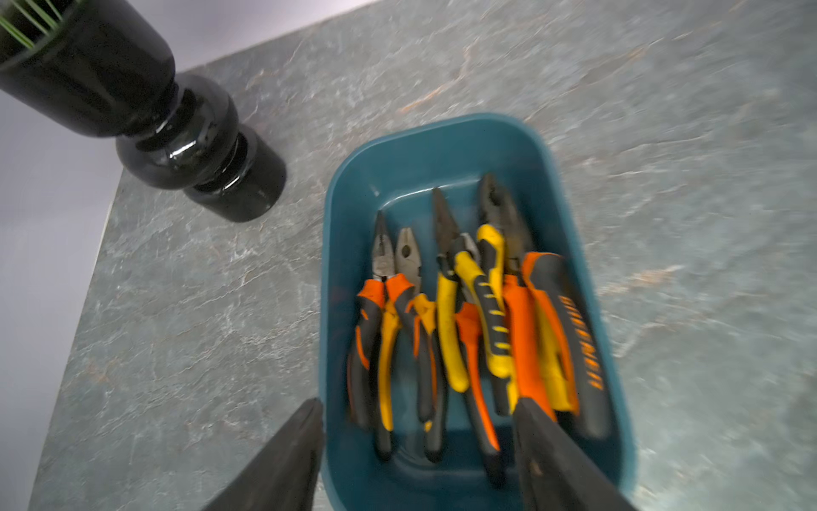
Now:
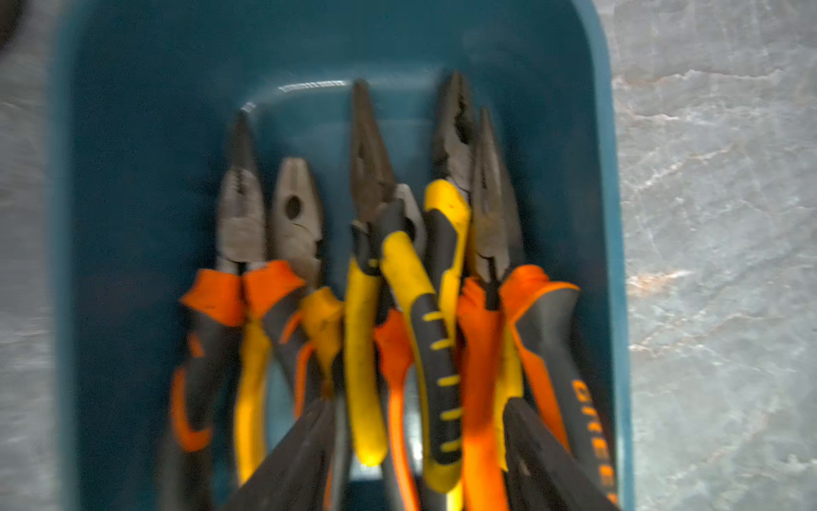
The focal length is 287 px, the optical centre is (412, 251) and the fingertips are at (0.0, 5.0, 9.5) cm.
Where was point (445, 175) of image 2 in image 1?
[487, 222]
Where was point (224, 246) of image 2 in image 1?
[375, 270]
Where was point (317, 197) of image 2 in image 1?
[417, 246]
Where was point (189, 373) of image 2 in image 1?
[362, 328]
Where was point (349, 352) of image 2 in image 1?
[441, 325]
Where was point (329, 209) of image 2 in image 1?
[424, 254]
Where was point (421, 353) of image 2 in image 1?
[480, 300]
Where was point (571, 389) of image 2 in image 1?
[561, 303]
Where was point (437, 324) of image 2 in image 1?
[487, 287]
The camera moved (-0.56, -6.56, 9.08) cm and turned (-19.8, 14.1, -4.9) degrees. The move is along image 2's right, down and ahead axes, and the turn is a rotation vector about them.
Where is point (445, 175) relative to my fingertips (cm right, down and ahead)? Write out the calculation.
Match in image 1: (487, 222)
Lens distortion: small
With the camera's turn undone = (487, 222) rotated by (19.8, -14.1, 4.9) degrees = (425, 121)
Disparity in y = 121 - 175 = -54 px
Pixels from centre = 121 - 251 = -130 px
Depth = (focal length * move down - pixels from centre * move ahead) / disparity = (287 * (-6.56) - (-130) * 9.08) / (-54) = (-1882.72 - (-1180.4)) / (-54) = -702.32 / (-54) = 13.0 cm
Right of the camera ~ 1.5 cm
Down from the camera ~ -3.2 cm
Offset = (right, down, depth) - fingertips = (1.5, -3.2, 13.0) - (0.0, 5.0, 9.5) = (1.5, -8.2, 3.5) cm
If I closed now, would that point be between the fingertips? no
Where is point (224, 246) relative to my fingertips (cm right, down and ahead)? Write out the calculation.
Match in image 1: (375, 270)
Lens distortion: small
With the camera's turn undone = (375, 270) rotated by (19.8, -14.1, 4.9) degrees = (298, 159)
Disparity in y = 159 - 246 = -87 px
Pixels from centre = 159 - 251 = -92 px
Depth = (focal length * move down - pixels from centre * move ahead) / disparity = (287 * (-6.56) - (-92) * 9.08) / (-87) = (-1882.72 - (-835.36)) / (-87) = -1047.36 / (-87) = 12.0 cm
Right of the camera = (x - centre x) * depth / focal length = (224 - 412) * 12.0 / 287 = -7.9 cm
Down from the camera = (y - centre y) * depth / focal length = (246 - 251) * 12.0 / 287 = -0.2 cm
Offset = (right, down, depth) - fingertips = (-7.9, -0.2, 12.0) - (0.0, 5.0, 9.5) = (-7.9, -5.2, 2.5) cm
If I closed now, would that point be between the fingertips? no
